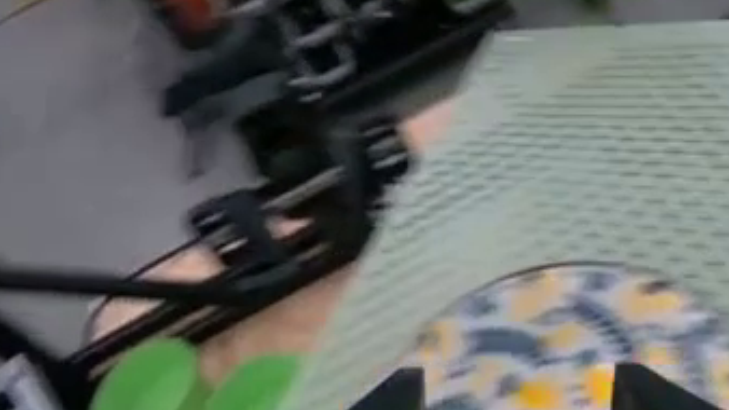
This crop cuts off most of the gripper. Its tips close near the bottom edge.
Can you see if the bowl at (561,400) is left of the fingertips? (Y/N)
N.
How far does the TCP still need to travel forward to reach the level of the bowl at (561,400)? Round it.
Approx. 5 inches.
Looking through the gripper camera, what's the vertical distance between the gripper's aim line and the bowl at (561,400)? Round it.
Down by 3 inches.
